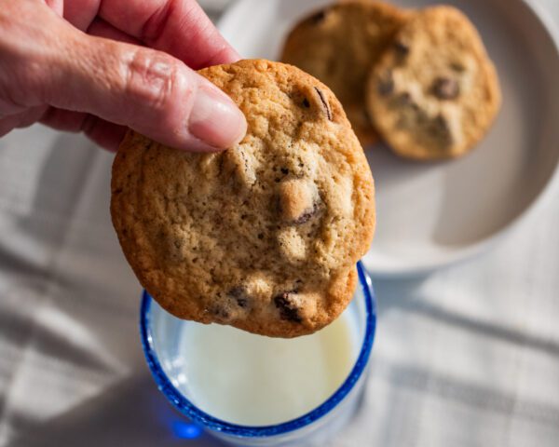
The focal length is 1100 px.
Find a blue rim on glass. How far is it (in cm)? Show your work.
Pixel: (272, 428)
Edges: (160, 389), (367, 359)
Size in the image = sqrt((367 - 160)**2 + (389 - 359)**2) = 209 px
Physical size ~ 7.5 cm
Distance = focal length * physical size / size in the image = 1100 * 7.5 / 209 = 39.5 cm
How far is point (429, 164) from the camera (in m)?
0.510
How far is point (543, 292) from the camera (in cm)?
49.3
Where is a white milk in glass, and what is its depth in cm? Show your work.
Pixel: (265, 370)
Edges: (184, 375), (354, 362)
Size in the image = sqrt((354 - 184)**2 + (375 - 362)**2) = 170 px
Physical size ~ 6.8 cm
Distance = focal length * physical size / size in the image = 1100 * 6.8 / 170 = 44.0 cm
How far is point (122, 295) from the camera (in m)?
0.495
